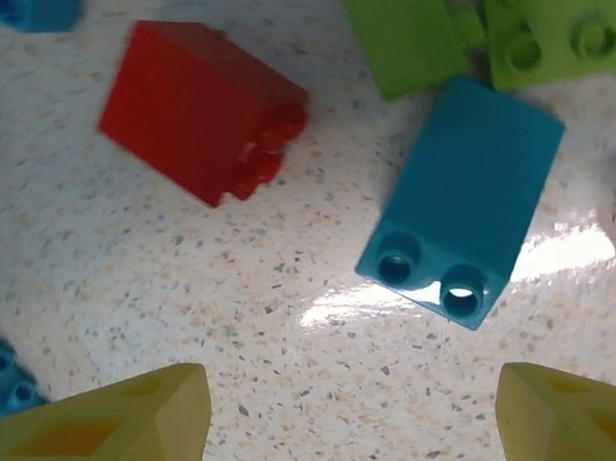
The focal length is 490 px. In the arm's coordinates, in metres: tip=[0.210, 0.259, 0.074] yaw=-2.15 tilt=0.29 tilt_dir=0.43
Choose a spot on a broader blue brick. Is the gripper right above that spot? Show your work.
Broader blue brick: at (448, 239)
Where the gripper would land: (401, 256)
Gap right in the picture ≈ 0.015 m
Gap up in the picture ≈ 0.022 m
Picture right, in the arm's axes = (cos(yaw), sin(yaw)) = (cos(-2.15), sin(-2.15)) = (-0.547, -0.837)
Picture up, in the arm's axes = (-sin(yaw), cos(yaw)) = (0.837, -0.547)
Move = gap right × picture right + gap up × picture up = 0.015 × (-0.547, -0.837) + 0.022 × (0.837, -0.547) = (0.010, -0.025) m
Target = tip + move = (0.210, 0.259) + (0.010, -0.025) = (0.220, 0.234) m
Distance to move = √(0.010² + (-0.025)²) = 0.027 m
Lined up (within 0.02 m)? 0.027 ≥ 0.02, so no
